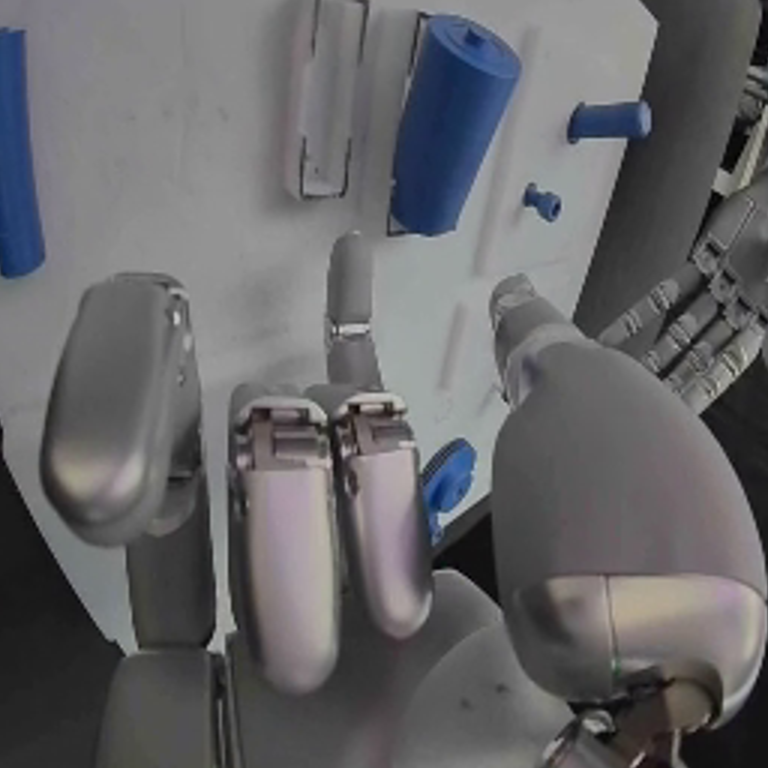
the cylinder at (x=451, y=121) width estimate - 3.3 centimeters
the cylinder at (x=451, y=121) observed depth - 12.3 centimeters
